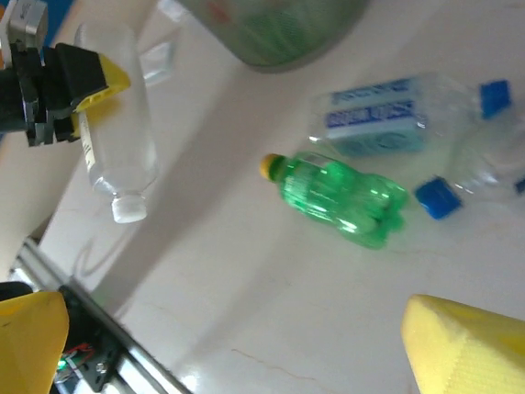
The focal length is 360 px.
Prompt: If this image were a map with north pointing down, which of the blue-capped bottle at 407,113 or the green bottle at 361,204 would lie further north?
Response: the green bottle

Prompt: Suppose a toy car drives from the green bottle at 361,204 straight to the photo's left side. Does it have to cross the middle of the photo?
Response: yes

Prompt: Which side of the green bottle at 361,204 is its far side from the gripper, left or right, as the camera sees it?
Response: right

Prompt: In normalised coordinates running from -1 at the left edge to +1 at the right edge, is the blue-capped bottle at 407,113's horizontal coordinate negative or positive?
Response: positive

